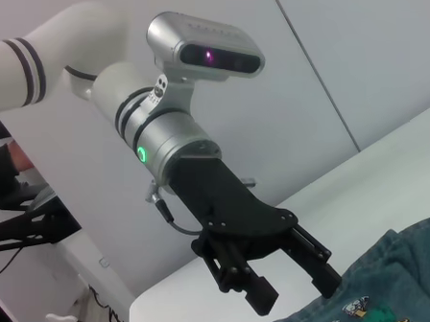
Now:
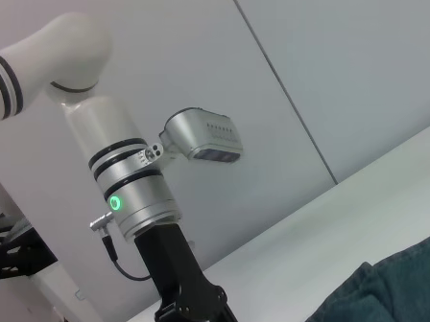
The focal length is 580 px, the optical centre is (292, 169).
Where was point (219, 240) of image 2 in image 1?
hidden
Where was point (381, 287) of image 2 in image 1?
[407, 254]
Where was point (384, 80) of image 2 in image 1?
[409, 43]
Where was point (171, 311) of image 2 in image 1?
moved
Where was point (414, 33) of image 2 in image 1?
out of view
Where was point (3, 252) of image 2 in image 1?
[28, 220]
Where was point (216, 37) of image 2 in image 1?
[236, 1]
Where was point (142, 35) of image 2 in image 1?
[161, 0]
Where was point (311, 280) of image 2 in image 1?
[334, 248]
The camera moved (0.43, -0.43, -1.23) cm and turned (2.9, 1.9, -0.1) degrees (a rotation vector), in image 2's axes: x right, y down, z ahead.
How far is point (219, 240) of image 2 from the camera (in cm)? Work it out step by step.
Match in image 1: hidden, so can't triangulate
Depth ~ 87.4 cm
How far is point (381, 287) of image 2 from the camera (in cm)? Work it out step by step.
Match in image 1: (407, 254)
Lens distortion: small
Corrected for the turn = (407, 254) rotated by (-2.9, -1.9, 0.1) degrees = (388, 284)
Parallax in x = 388 - 381 = 7 px, too small to triangulate
Depth ~ 52.8 cm
